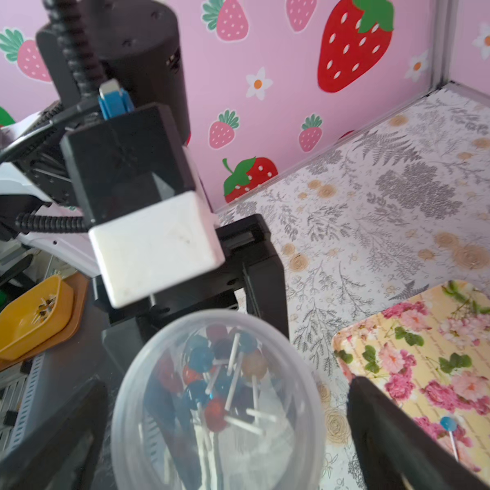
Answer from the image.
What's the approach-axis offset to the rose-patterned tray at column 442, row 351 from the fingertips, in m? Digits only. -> 0.210
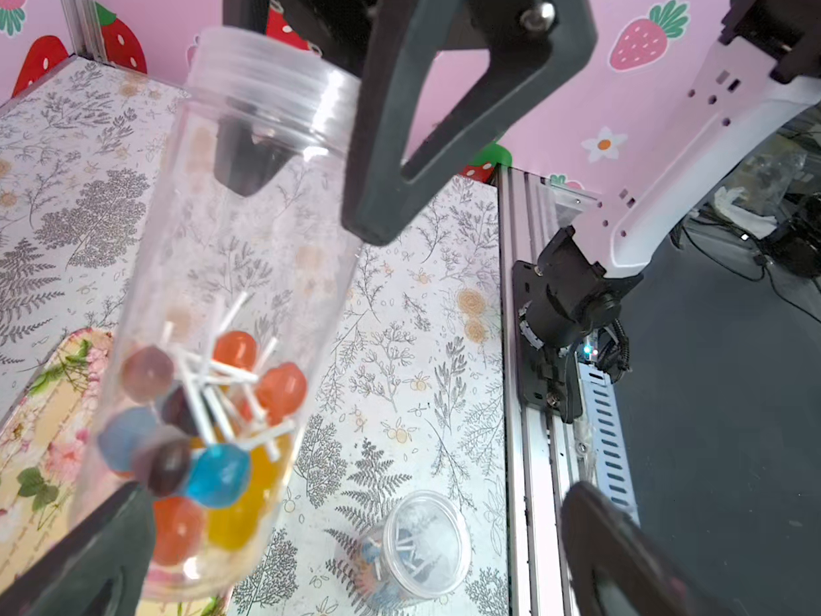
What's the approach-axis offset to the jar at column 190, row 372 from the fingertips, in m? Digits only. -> 0.020
